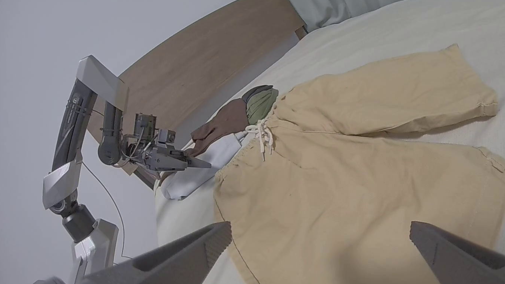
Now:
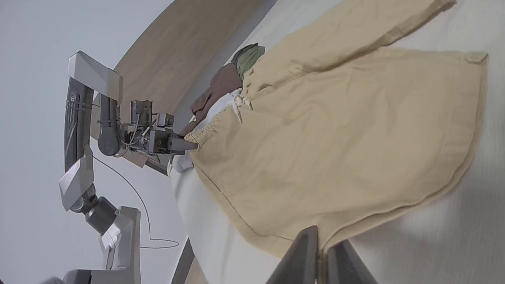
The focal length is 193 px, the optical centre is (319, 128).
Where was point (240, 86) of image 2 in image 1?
[250, 127]
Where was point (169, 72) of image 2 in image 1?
[179, 88]
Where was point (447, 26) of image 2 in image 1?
[476, 142]
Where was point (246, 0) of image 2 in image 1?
[269, 35]
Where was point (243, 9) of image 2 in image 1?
[265, 42]
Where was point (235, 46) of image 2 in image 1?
[249, 79]
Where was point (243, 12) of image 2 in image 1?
[264, 46]
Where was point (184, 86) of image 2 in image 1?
[190, 105]
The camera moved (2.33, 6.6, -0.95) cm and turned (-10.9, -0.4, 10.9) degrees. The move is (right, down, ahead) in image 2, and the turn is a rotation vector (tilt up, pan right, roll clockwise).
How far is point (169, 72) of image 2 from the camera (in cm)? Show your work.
Same point in image 1: (179, 88)
Lens distortion: too large to triangulate
Estimated depth ~ 84.0 cm
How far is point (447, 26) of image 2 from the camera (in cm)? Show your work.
Same point in image 1: (476, 142)
Lens distortion: too large to triangulate
Estimated depth ~ 18.0 cm
